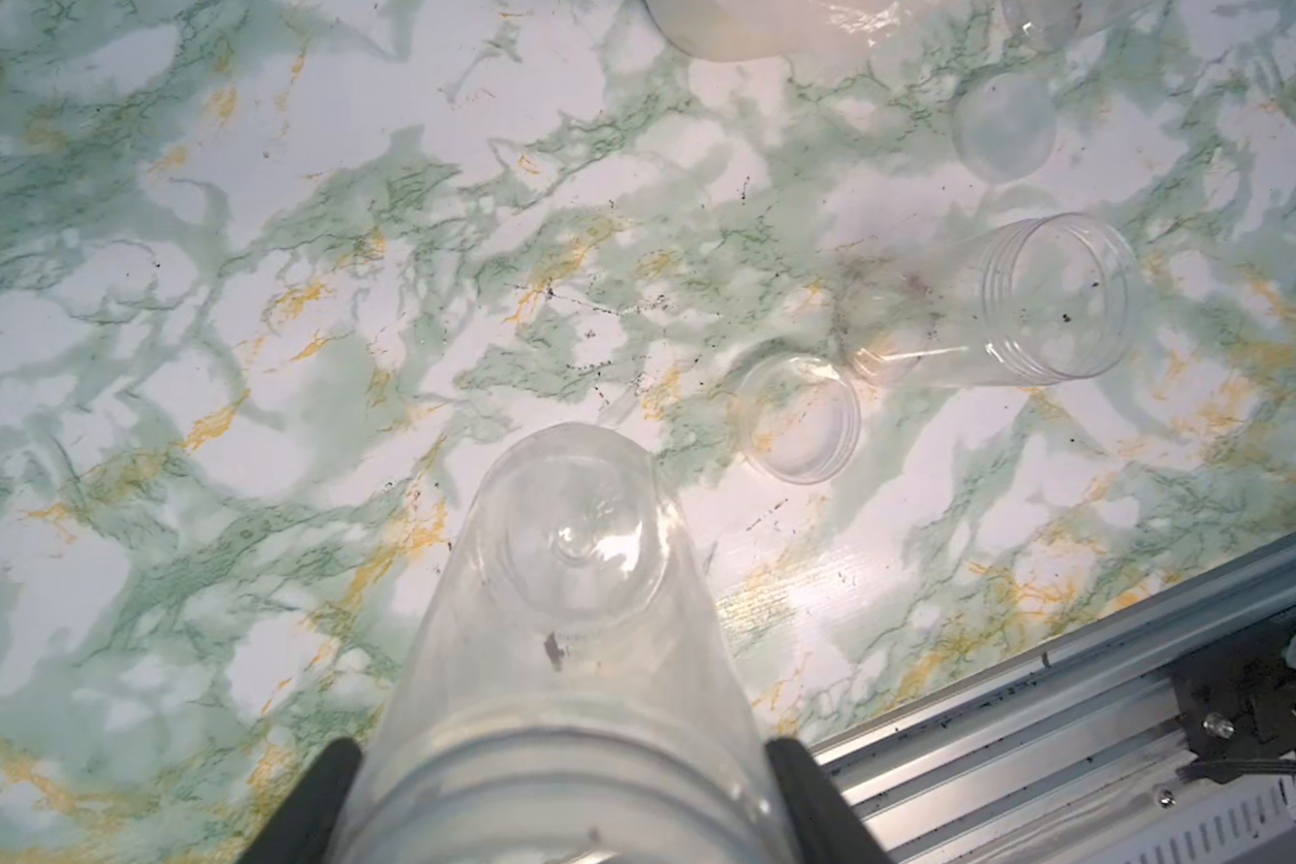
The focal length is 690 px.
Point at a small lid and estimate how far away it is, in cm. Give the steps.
Position in the image: (796, 402)
Endpoints: (737, 419), (859, 419)
Span in pixels = 859 - 737 = 122 px
Actual span ≈ 7.1 cm
Depth = focal length × actual span / span in pixels = 690 × 7.1 / 122 = 40.2 cm
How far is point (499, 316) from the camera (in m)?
0.352
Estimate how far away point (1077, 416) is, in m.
0.415
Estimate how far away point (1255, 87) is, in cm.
44.4
